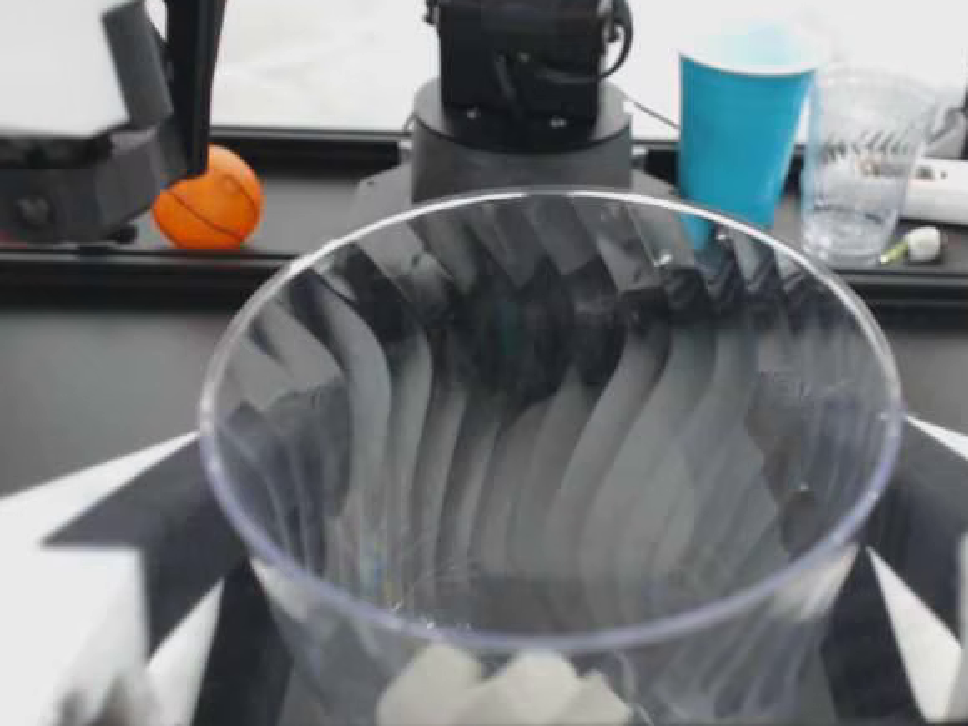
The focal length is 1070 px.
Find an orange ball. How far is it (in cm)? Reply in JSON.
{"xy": [209, 197], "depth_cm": 59.9}
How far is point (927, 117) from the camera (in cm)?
60.8
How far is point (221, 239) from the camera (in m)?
0.610
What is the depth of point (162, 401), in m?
0.515
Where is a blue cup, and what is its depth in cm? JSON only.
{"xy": [741, 114], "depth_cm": 62.1}
